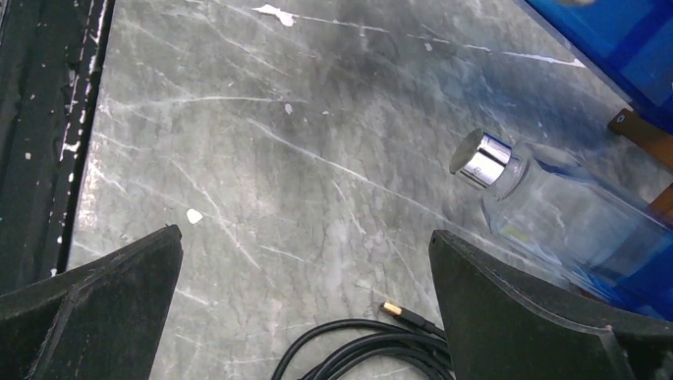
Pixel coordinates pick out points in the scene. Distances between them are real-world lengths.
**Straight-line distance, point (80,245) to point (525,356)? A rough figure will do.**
265 mm

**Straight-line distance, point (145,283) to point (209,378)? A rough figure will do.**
170 mm

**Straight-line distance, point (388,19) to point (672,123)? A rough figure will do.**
234 mm

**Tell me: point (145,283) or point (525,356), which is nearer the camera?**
Point (525,356)

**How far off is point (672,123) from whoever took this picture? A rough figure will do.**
329 mm

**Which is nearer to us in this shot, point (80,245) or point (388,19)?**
Point (80,245)

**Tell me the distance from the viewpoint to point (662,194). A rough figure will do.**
319 mm

